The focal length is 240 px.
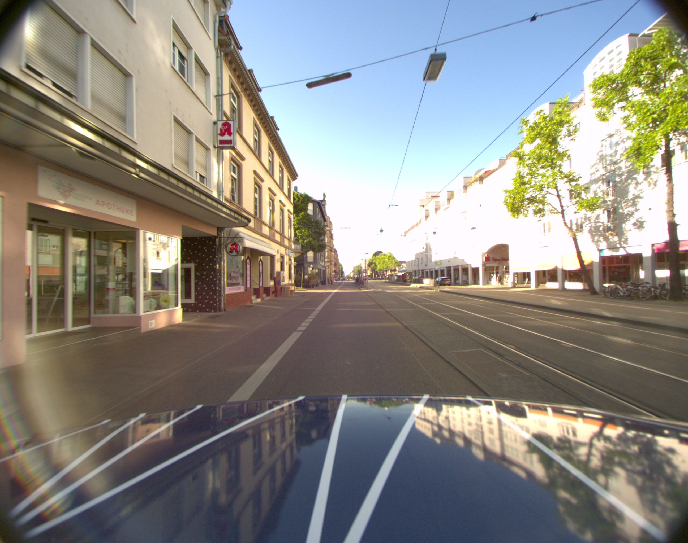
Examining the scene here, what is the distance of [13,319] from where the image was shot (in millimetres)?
3891

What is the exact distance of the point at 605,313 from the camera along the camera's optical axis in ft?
31.1

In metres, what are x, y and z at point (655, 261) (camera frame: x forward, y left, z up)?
(18.30, -23.51, 1.00)

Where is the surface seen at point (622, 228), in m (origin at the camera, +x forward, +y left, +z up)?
(17.73, -20.35, 3.37)

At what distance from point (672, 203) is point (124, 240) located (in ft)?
93.6

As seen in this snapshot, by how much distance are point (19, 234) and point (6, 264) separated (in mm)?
521

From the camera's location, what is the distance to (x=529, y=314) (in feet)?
34.1

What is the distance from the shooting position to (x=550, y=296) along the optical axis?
18.5 m

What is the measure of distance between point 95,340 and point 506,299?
1875 centimetres

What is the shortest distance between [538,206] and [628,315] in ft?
48.7

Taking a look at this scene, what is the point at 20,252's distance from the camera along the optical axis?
4014mm

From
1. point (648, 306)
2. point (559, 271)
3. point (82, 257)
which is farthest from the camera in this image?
point (559, 271)

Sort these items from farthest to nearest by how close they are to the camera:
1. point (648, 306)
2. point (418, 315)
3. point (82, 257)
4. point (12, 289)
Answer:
point (648, 306) > point (418, 315) > point (82, 257) > point (12, 289)

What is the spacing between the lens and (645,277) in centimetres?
1645

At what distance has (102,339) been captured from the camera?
5.74 metres

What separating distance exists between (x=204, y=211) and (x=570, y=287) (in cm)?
3340

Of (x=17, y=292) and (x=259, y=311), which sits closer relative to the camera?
(x=17, y=292)

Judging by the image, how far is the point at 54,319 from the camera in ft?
22.6

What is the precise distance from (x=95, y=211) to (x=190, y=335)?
12.0ft

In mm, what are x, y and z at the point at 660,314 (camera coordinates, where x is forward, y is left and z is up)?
(9655, -12587, -1614)

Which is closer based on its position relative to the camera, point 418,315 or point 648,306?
point 418,315

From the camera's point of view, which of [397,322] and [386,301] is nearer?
[397,322]

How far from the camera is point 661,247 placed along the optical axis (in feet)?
51.3
